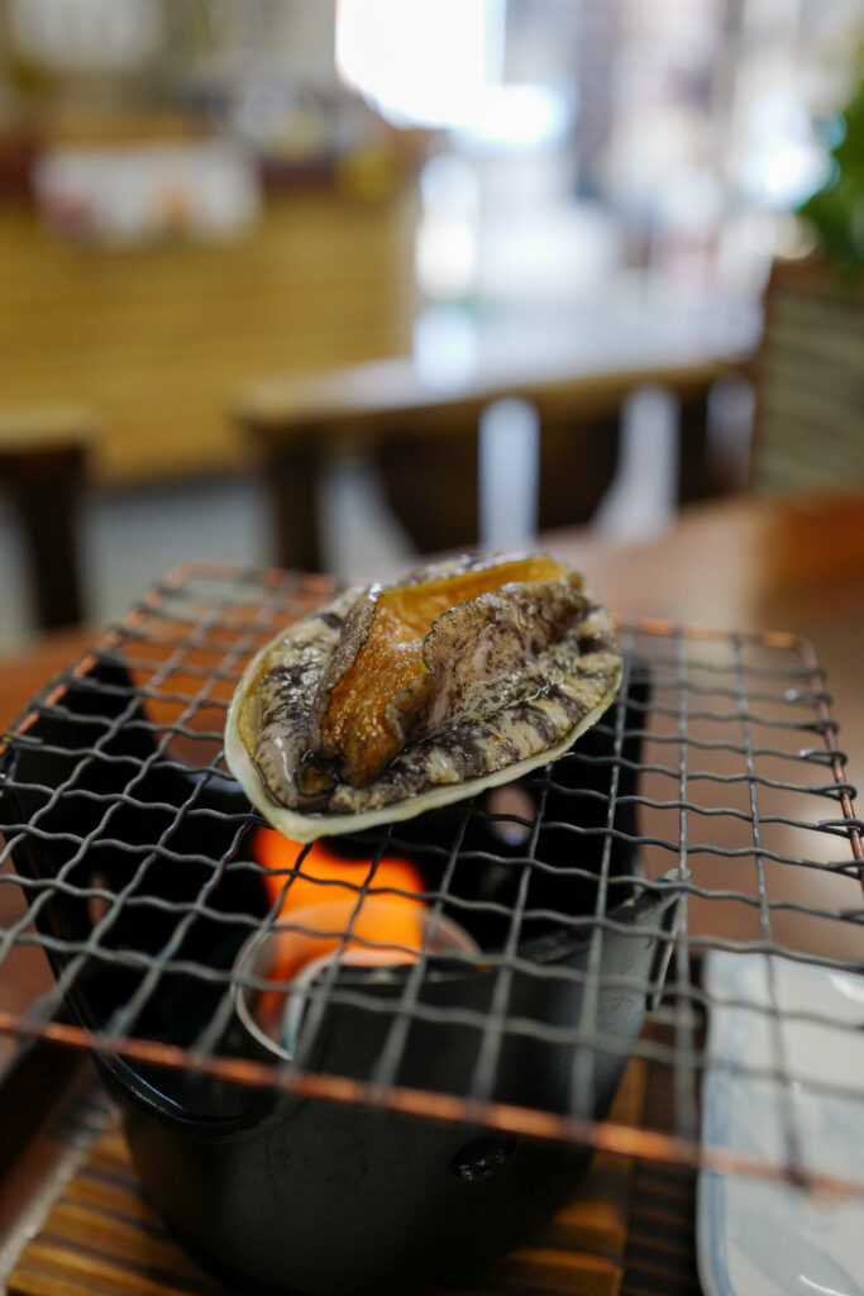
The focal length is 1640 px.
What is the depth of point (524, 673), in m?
0.376
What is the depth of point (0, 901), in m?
0.423
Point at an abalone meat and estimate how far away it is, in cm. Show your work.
Location: (420, 694)
Opposite edges: (229, 767), (606, 619)
Apparent span = sqrt((606 - 229)**2 + (767 - 619)**2) = 405 px
Physical span ~ 9.0 cm
Distance from the camera = focal length * physical span / apparent span = 1640 * 9.0 / 405 = 36.4 cm
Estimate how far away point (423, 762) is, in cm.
34.9
